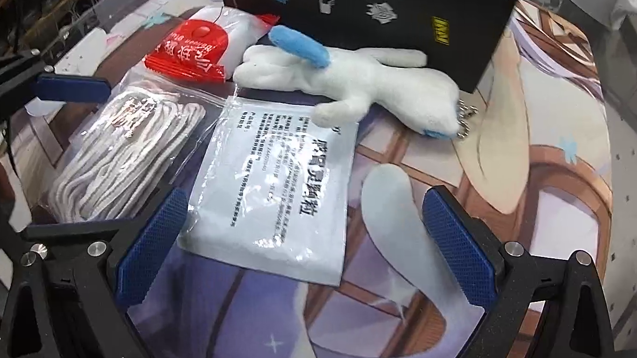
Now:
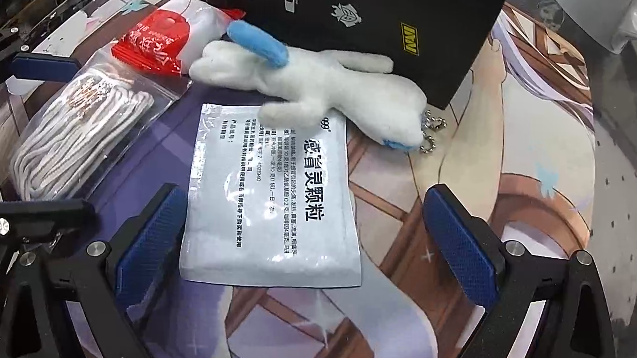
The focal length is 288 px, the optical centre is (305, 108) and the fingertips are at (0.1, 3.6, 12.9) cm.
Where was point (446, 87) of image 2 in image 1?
[473, 73]
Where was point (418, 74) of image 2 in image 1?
[448, 65]
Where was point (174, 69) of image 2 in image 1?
[218, 75]
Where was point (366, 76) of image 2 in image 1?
[403, 71]
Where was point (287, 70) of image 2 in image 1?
[330, 70]
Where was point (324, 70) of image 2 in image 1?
[364, 68]
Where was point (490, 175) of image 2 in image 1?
[520, 150]
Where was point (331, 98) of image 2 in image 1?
[373, 94]
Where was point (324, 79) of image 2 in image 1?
[365, 76]
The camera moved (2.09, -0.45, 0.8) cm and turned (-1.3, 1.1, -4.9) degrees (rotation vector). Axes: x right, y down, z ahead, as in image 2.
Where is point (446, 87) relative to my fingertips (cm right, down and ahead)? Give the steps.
Match in image 1: (473, 73)
Lens distortion: too large to triangulate
Depth by eye ≈ 12.9 cm
Right of the camera ≈ 6.9 cm
Down from the camera ≈ -1.0 cm
From the fingertips = (right, down, depth) - fingertips = (6.9, -1.0, 12.9) - (0.1, 3.6, 12.9) = (6.8, -4.6, 0.0) cm
Would the fingertips close on that exact spot? no
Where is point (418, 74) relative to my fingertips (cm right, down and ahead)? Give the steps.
Match in image 1: (448, 65)
Lens distortion: too large to triangulate
Depth by eye ≈ 13.3 cm
Right of the camera ≈ 5.5 cm
Down from the camera ≈ -1.7 cm
From the fingertips = (right, down, depth) - fingertips = (5.5, -1.7, 13.3) - (0.1, 3.6, 12.9) = (5.4, -5.3, 0.4) cm
Would the fingertips close on that exact spot? no
